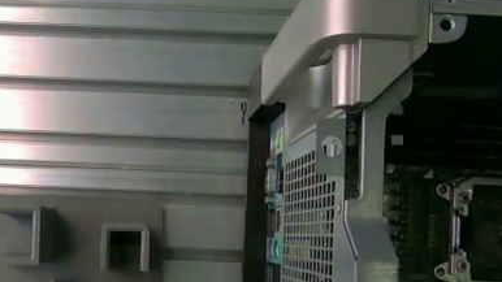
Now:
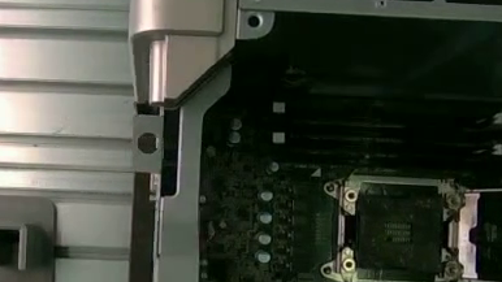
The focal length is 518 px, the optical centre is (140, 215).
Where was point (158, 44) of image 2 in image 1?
[344, 48]
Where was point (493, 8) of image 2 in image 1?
out of view
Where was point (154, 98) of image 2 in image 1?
[339, 101]
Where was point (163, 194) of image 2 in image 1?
[347, 197]
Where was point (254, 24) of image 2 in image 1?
[446, 27]
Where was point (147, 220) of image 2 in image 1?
[260, 222]
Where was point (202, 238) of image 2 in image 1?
hidden
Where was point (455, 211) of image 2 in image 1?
out of view
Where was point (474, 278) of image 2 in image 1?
out of view
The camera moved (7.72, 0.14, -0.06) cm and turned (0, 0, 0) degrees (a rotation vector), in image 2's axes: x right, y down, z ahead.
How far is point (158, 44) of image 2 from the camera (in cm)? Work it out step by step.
In image 1: (344, 48)
Lens distortion: small
With the camera's turn undone = (344, 48) rotated by (0, 0, 0) degrees = (344, 48)
Shift in x = 344 − 158 = 186 px
Pixels from centre = 344 − 140 = 204 px
Depth = (focal length × move right − pixels from centre × move ahead) / shift = (518 × 7.72 − 204 × (-0.06)) / 186 = (3998.96 − (-12.24)) / 186 = 4011.2 / 186 = 21.6 cm
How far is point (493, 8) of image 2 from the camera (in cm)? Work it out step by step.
In image 1: out of view, so can't triangulate
Depth ≈ 20.2 cm
